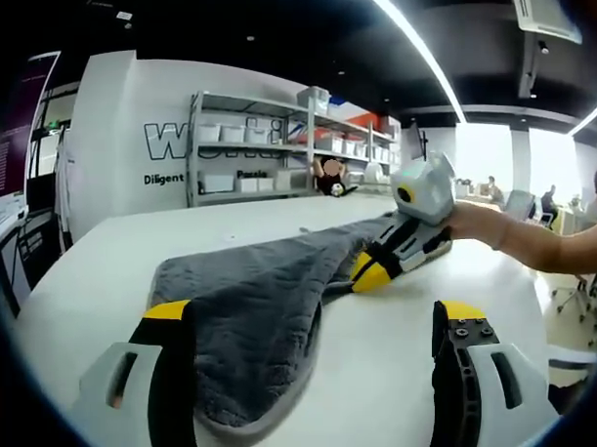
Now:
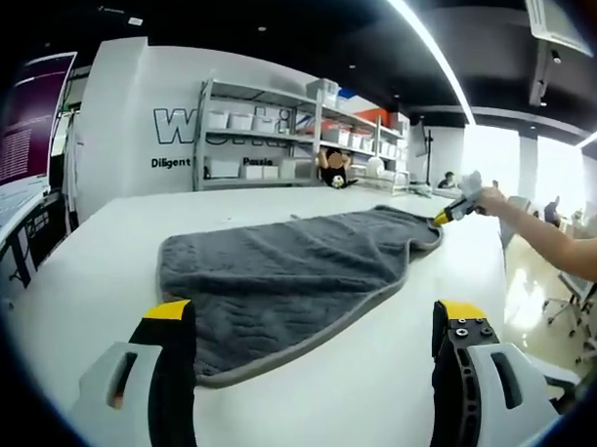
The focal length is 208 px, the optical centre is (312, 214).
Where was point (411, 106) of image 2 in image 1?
[402, 109]
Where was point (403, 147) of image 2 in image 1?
[395, 151]
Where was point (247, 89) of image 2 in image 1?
[238, 100]
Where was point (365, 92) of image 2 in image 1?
[355, 97]
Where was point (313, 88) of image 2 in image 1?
[303, 96]
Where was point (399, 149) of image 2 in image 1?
[392, 153]
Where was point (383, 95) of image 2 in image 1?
[373, 99]
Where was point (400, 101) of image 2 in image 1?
[390, 105]
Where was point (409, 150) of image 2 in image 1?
[403, 153]
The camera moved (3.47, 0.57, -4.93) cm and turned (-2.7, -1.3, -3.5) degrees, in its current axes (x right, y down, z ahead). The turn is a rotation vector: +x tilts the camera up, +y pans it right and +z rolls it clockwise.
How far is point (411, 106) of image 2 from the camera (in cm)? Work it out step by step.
In image 1: (402, 109)
Lens distortion: too large to triangulate
Depth by eye ~ 449.1 cm
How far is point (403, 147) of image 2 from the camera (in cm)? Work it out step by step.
In image 1: (395, 151)
Lens distortion: too large to triangulate
Depth by eye ~ 482.0 cm
